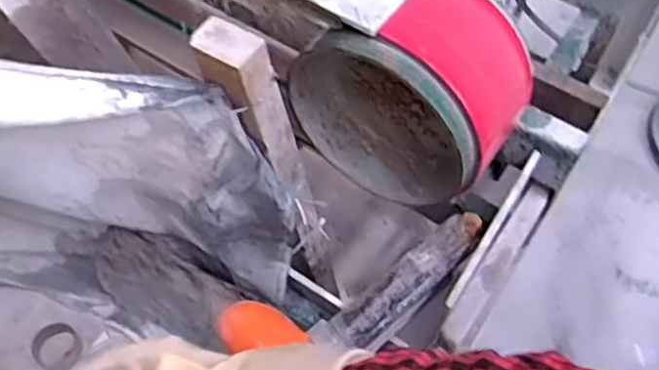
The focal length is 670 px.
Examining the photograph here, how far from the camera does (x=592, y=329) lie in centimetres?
134.0

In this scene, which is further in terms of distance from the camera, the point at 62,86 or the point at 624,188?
the point at 624,188

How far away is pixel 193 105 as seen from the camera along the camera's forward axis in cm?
85.2

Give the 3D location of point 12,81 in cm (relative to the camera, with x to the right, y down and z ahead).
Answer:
(-38.5, -12.6, 83.4)

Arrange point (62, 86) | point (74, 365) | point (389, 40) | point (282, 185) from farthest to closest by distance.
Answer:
point (74, 365) > point (282, 185) > point (62, 86) > point (389, 40)

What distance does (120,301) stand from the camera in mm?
1340

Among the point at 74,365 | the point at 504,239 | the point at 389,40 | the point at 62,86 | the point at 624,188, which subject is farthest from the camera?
the point at 624,188

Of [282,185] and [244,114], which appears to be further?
[282,185]

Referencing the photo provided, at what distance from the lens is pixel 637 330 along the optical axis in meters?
1.345

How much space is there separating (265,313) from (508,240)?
1.379ft

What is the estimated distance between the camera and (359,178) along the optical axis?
946 mm

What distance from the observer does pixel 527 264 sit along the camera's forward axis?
138.8 cm

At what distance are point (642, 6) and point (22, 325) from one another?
4.409 feet

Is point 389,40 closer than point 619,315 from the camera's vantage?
Yes

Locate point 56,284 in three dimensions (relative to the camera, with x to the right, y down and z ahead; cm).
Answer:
(-55.0, 20.1, 138.8)

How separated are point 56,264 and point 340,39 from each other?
889mm

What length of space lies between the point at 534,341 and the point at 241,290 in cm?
59.8

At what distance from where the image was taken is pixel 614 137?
62.13 inches

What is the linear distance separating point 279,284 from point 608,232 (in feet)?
2.612

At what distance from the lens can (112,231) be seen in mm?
1229

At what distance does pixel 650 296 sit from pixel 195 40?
1101 mm

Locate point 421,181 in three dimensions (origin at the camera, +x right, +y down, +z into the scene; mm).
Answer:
(134, -6, 971)

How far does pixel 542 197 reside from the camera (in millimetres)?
1091
